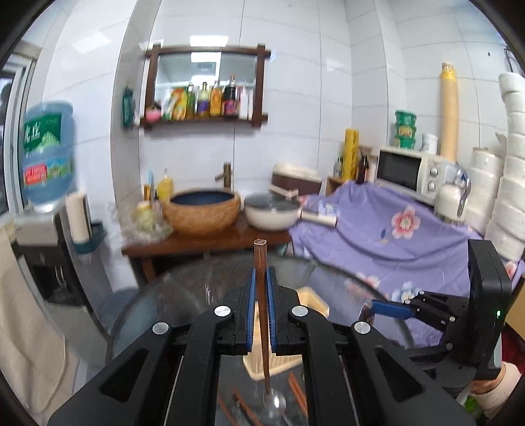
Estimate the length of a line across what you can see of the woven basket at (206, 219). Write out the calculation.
Physical size ≈ 34.3 cm
Edges: (169, 223), (240, 203)
Size in pixels = √((240 − 169)² + (223 − 203)²) = 74 px
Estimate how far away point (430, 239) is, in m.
0.630
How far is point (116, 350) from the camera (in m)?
0.297
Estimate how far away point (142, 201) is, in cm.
101.5
